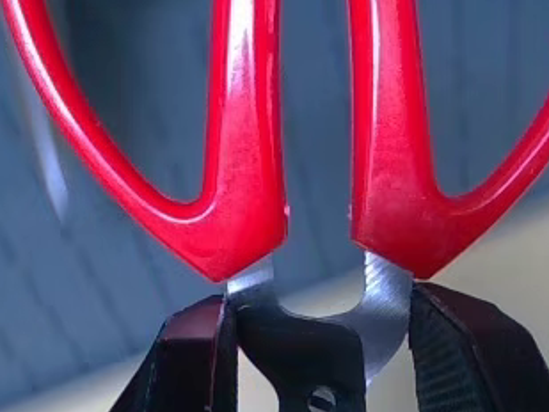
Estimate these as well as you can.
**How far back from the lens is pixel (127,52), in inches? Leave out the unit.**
10.2

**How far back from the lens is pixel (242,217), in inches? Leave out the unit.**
3.6

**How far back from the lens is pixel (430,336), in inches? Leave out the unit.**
3.5

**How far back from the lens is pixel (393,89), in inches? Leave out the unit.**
3.5

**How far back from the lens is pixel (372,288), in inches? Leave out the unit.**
3.7

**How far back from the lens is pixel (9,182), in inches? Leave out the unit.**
10.9

